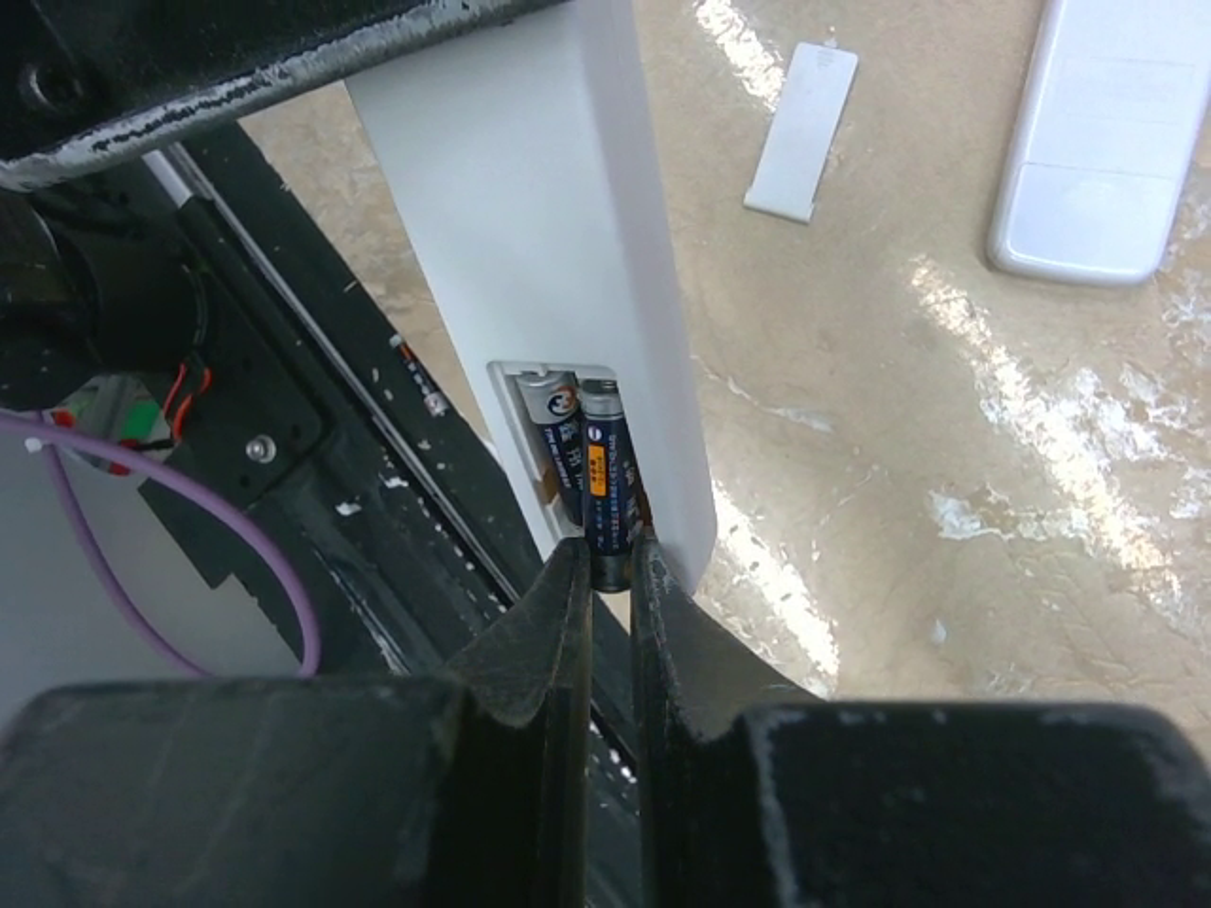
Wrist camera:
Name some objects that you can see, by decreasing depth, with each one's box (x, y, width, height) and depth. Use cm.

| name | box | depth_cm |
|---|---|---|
| white plastic device | [744, 44, 113, 179] | 27.4 |
| white plastic device | [988, 0, 223, 286] | 23.9 |
| white plastic device | [348, 0, 367, 590] | 9.6 |

